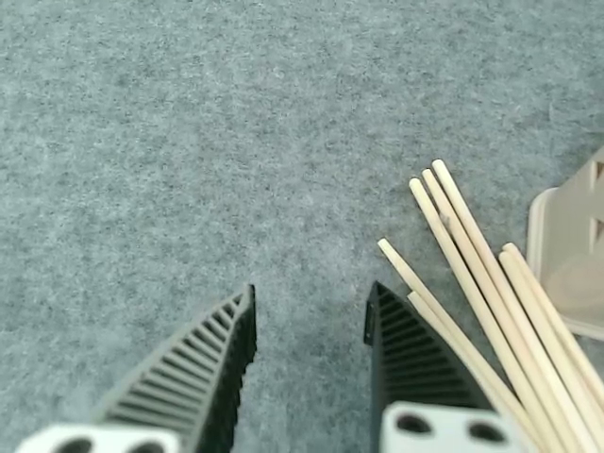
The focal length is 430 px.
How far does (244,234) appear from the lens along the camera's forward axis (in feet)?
0.670

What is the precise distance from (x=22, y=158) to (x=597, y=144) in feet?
0.995

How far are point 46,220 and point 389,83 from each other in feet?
0.633

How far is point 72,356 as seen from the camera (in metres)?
0.181

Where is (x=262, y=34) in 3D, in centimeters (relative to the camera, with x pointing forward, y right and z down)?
(25.8, -2.3, -11.7)

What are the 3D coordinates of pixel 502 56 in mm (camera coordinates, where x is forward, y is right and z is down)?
(246, 117, -100)

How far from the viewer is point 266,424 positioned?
173mm

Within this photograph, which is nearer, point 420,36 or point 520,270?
point 520,270

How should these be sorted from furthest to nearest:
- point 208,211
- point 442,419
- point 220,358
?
point 208,211
point 220,358
point 442,419

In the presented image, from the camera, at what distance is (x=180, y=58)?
246 mm

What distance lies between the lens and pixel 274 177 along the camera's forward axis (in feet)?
0.714

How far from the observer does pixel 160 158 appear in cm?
22.1

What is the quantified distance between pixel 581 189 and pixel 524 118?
7.0 cm

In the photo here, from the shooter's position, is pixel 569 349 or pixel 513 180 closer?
pixel 569 349

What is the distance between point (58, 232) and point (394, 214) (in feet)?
0.534

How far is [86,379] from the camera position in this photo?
0.581 ft

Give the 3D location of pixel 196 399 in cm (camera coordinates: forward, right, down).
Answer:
(8.8, -2.1, 3.5)

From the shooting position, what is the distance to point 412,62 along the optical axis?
0.810ft

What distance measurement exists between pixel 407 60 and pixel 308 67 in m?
0.058

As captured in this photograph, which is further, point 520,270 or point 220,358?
point 520,270

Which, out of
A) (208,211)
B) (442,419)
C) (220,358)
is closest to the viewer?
(442,419)

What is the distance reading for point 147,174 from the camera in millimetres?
218

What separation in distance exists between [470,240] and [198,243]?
12.6cm
